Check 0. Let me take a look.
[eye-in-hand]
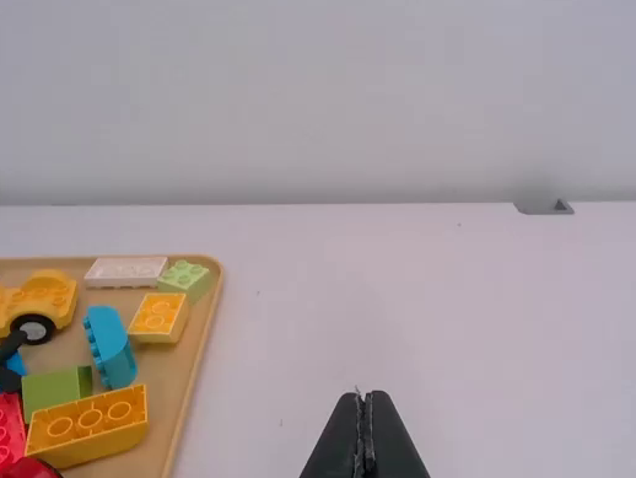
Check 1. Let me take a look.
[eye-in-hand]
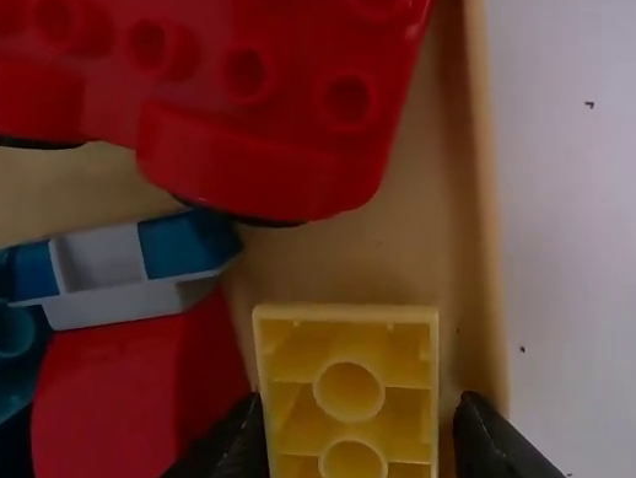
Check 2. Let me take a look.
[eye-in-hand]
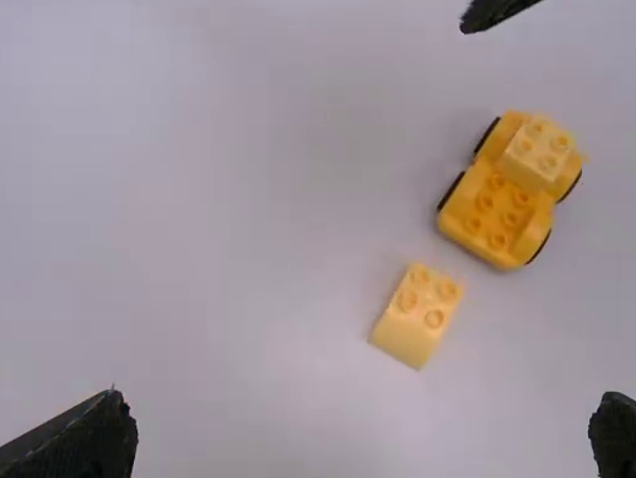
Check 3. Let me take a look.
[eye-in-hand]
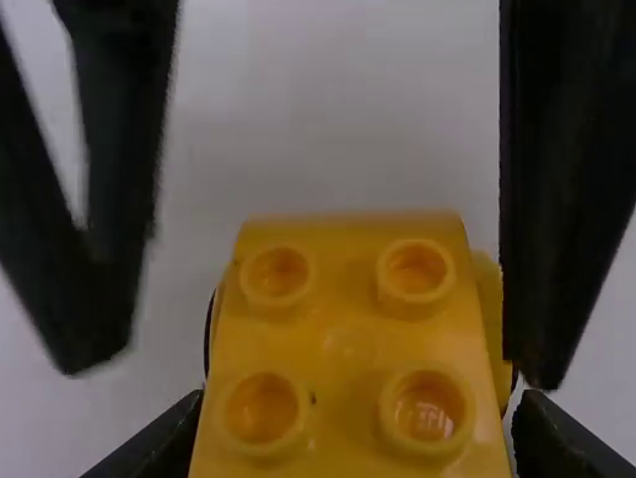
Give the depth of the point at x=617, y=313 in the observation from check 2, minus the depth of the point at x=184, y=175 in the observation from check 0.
-32.0 centimetres
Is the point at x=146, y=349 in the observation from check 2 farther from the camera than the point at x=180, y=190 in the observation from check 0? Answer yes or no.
No
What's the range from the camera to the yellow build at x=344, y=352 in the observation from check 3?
5.9 centimetres
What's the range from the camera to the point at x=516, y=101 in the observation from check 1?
8.9 centimetres
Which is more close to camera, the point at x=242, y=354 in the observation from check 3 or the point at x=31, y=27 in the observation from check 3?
The point at x=242, y=354 in the observation from check 3
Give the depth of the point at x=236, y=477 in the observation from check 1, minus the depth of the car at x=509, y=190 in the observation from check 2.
-19.8 centimetres
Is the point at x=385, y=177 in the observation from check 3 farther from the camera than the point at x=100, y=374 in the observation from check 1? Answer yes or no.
Yes
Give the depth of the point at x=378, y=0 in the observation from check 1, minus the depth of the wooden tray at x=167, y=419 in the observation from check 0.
-24.7 centimetres
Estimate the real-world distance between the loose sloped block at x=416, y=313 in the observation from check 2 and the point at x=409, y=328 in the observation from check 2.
0.8 centimetres
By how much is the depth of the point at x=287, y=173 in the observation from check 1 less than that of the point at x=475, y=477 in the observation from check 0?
20.2 centimetres
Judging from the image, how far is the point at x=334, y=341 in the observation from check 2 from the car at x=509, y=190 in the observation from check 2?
13.2 centimetres
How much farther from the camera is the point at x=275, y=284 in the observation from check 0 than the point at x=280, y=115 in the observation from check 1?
36.5 centimetres
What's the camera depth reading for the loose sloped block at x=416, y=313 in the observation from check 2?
24.1 centimetres
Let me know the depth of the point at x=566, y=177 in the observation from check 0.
57.5 centimetres
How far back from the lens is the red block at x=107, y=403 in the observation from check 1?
9.1 centimetres
